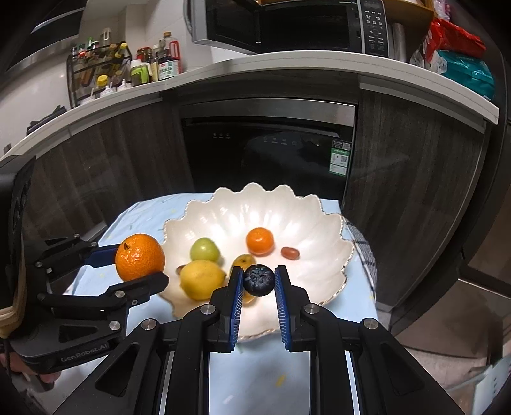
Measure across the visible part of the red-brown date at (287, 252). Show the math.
Physical size ≈ 3.1 cm
Edge pixels: (280, 251), (299, 255)
Size in the image = √((299 − 280)² + (255 − 251)²) = 19 px
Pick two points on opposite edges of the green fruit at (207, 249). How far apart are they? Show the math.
Physical size ≈ 4.5 cm
Edge pixels: (190, 248), (220, 251)
Size in the image = √((220 − 190)² + (251 − 248)²) = 30 px
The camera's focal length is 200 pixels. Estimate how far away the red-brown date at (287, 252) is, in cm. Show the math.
Distance from the camera = focal length × physical size ÷ size in the image = 200 × 3.1 ÷ 19 = 32.6 cm
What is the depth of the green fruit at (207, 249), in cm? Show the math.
Distance from the camera = focal length × physical size ÷ size in the image = 200 × 4.5 ÷ 30 = 30.0 cm
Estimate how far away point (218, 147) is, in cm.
60.8
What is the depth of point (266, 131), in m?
0.484
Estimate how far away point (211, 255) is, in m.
0.277
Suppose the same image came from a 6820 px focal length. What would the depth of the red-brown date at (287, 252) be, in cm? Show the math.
Distance from the camera = focal length × physical size ÷ size in the image = 6820 × 3.1 ÷ 19 = 1112.7 cm
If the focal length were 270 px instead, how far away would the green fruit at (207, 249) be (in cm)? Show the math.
Distance from the camera = focal length × physical size ÷ size in the image = 270 × 4.5 ÷ 30 = 40.5 cm
